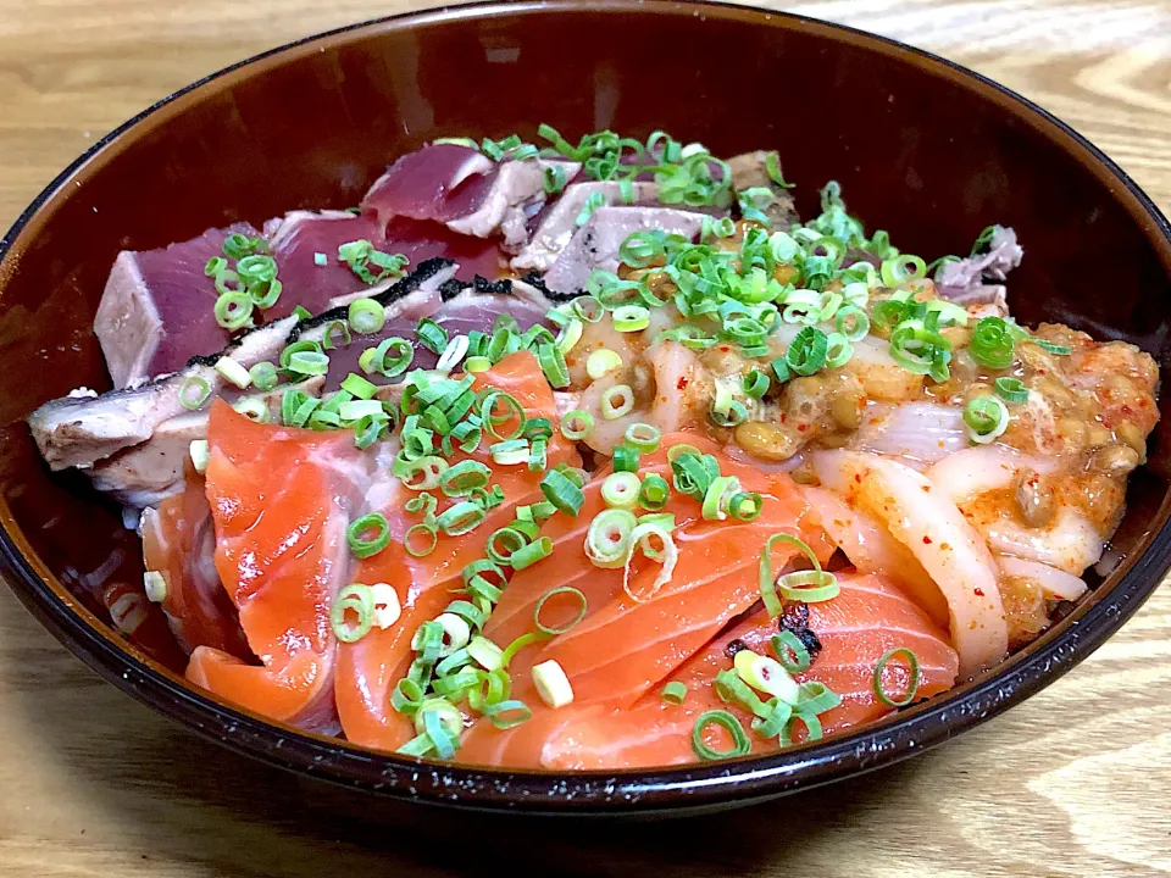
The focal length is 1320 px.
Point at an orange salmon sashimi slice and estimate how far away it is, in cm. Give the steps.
Pixel: (672, 727)
Opposite edges: (464, 760), (939, 628)
Span in the image = √((939 − 464)² + (760 − 628)²) = 493 px
True span ≈ 7.1 cm
Depth = focal length × true span / span in the image = 1320 × 7.1 / 493 = 19.0 cm
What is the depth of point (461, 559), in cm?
20.2
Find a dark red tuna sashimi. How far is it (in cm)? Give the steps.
Pixel: (445, 316)
Opposite edges: (331, 360), (548, 304)
Span in the image = √((548 − 331)² + (360 − 304)²) = 224 px
True span ≈ 4.1 cm
Depth = focal length × true span / span in the image = 1320 × 4.1 / 224 = 24.2 cm
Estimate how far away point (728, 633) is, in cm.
19.4
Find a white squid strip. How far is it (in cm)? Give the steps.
Pixel: (930, 544)
Opposite edges: (854, 451), (1008, 644)
Span in the image = √((1008 − 854)² + (644 − 451)²) = 247 px
True span ≈ 3.7 cm
Depth = focal length × true span / span in the image = 1320 × 3.7 / 247 = 19.8 cm
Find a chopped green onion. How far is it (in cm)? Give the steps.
Pixel: (793, 579)
Opposite edges: (760, 562), (834, 595)
Span in the image = √((834 − 760)² + (595 − 562)²) = 81 px
True span ≈ 1.2 cm
Depth = focal length × true span / span in the image = 1320 × 1.2 / 81 = 19.6 cm
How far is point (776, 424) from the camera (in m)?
0.21
